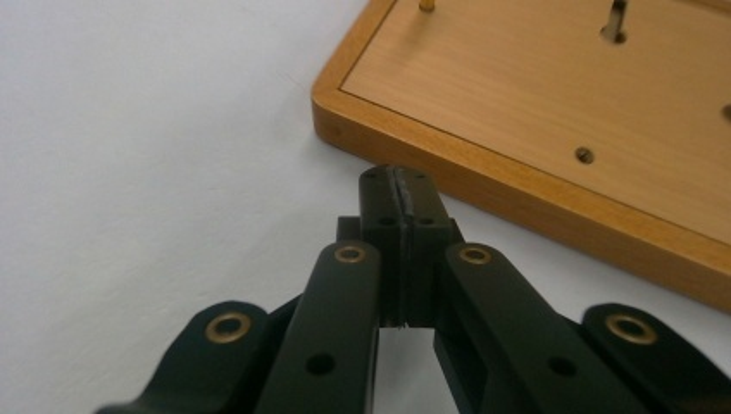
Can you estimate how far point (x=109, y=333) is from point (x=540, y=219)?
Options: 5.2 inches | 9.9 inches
5.2 inches
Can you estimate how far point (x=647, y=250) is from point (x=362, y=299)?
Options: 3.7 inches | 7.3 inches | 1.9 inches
3.7 inches
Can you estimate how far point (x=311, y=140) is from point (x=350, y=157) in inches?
0.6 inches.
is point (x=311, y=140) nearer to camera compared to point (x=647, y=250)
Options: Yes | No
No
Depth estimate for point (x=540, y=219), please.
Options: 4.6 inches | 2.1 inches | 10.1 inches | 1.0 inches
4.6 inches
